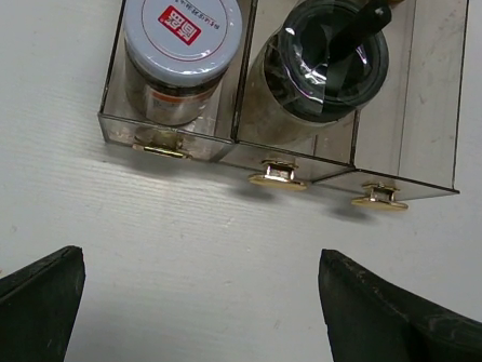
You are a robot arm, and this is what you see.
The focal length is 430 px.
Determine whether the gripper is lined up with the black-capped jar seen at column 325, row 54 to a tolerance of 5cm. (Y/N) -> N
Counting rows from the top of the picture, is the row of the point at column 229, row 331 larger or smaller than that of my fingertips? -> larger
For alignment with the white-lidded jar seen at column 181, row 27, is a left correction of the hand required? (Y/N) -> Y
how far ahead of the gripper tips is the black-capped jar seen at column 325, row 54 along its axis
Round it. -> 0.11m
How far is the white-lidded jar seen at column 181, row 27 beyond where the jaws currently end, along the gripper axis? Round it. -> 0.13m
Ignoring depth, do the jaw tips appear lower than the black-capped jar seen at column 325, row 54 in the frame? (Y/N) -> Y
